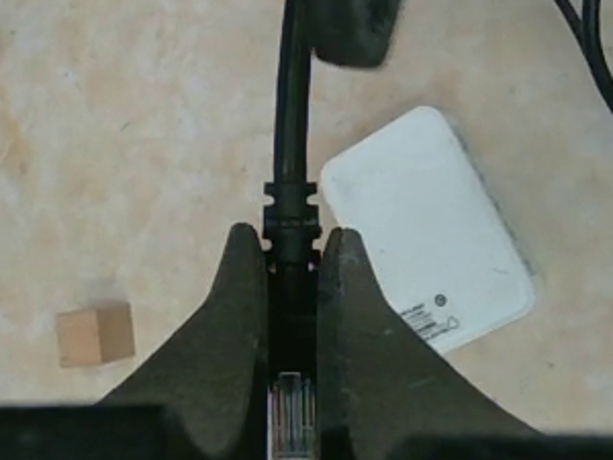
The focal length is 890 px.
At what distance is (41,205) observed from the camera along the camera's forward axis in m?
0.540

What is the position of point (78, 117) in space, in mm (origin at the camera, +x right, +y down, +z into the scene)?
(-136, -68, 524)

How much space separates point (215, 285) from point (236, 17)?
37.5 cm

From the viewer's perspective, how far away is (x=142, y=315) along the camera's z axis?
0.507 metres

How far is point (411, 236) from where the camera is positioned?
40.5 cm

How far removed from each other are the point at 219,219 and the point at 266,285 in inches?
14.30

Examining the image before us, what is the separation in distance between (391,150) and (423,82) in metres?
0.041

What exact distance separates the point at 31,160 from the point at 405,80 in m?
0.249

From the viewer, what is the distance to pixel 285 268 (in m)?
0.130

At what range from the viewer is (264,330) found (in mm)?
103

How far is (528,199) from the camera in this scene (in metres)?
0.401

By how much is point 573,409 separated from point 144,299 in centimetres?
23.9

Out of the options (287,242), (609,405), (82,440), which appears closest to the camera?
(82,440)

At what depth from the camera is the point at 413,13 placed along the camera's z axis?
423 mm

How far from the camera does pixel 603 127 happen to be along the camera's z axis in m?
0.384

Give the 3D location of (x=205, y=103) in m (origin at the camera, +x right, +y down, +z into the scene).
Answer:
(-0.056, -0.070, 0.482)

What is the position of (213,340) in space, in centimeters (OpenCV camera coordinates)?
(-1.0, 1.2, 9.7)

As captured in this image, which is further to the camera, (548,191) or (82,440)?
(548,191)

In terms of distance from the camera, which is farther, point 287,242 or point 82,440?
point 287,242

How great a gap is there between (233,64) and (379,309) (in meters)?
0.382

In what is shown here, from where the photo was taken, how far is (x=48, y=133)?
21.12 inches

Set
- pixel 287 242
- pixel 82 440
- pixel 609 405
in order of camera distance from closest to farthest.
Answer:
1. pixel 82 440
2. pixel 287 242
3. pixel 609 405
